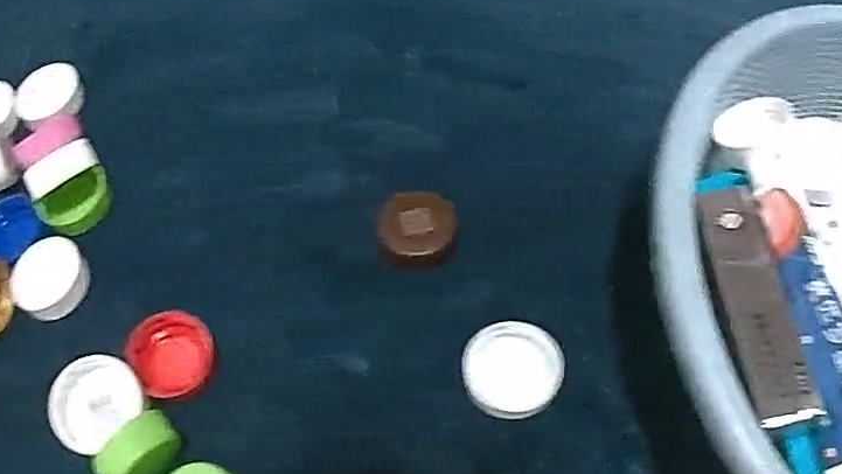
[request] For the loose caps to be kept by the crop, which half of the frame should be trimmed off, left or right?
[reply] right
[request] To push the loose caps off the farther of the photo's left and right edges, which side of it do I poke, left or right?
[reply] left
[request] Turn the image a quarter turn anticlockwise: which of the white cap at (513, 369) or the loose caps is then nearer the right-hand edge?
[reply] the white cap
